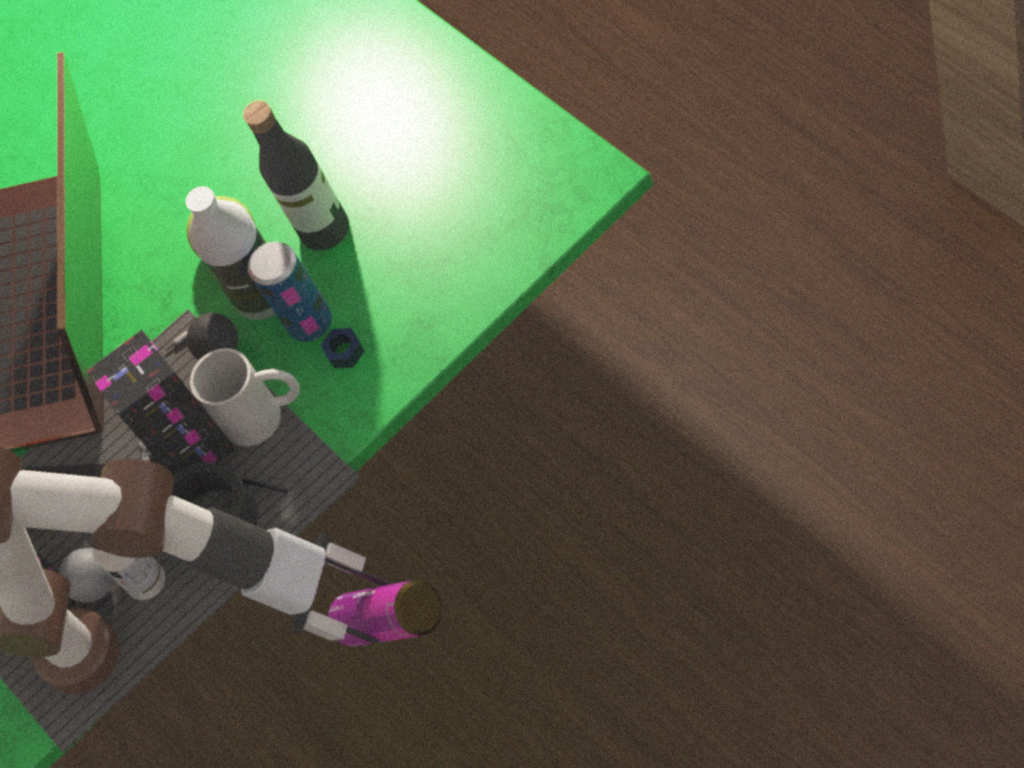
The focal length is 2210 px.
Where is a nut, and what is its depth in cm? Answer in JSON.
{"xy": [340, 339], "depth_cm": 240.1}
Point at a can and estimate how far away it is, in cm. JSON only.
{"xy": [290, 291], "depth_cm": 232.8}
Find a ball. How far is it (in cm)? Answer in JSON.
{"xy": [211, 334], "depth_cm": 238.7}
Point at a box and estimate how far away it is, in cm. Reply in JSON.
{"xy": [158, 405], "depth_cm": 224.0}
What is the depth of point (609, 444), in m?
3.214
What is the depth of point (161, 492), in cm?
200.3
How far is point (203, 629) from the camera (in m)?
3.228
